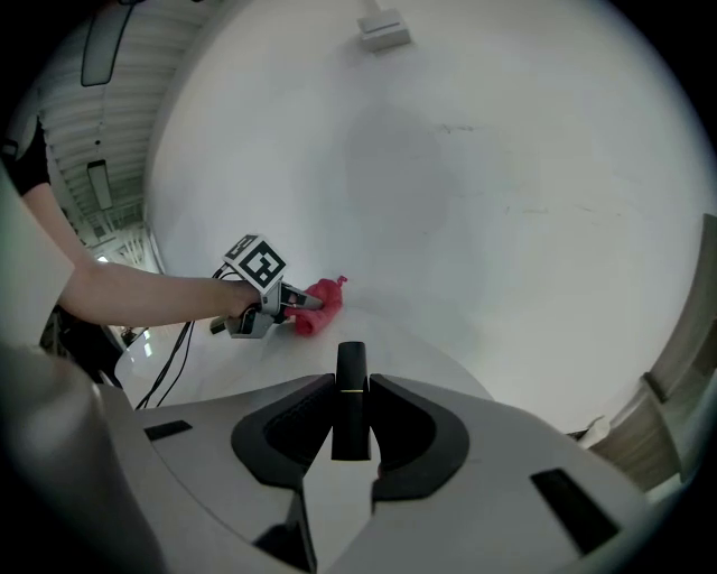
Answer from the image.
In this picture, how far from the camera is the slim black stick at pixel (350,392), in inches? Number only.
3.8
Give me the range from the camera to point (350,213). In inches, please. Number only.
13.8
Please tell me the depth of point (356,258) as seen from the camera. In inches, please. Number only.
15.5
